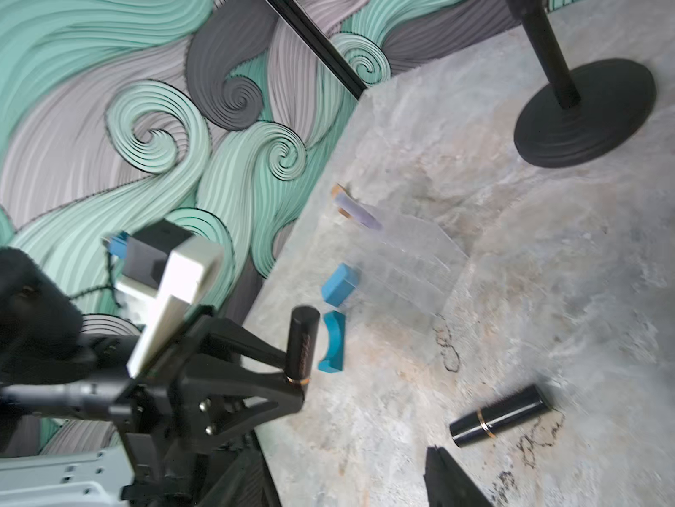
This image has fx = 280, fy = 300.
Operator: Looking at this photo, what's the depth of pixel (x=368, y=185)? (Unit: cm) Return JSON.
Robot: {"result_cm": 46.8}
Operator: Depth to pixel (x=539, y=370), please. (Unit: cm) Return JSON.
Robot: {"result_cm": 22.4}
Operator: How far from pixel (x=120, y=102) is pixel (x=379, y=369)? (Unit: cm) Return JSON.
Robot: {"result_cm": 60.7}
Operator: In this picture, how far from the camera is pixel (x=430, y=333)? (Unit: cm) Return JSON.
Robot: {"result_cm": 29.9}
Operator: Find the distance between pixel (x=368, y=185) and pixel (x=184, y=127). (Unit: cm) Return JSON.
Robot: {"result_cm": 39.7}
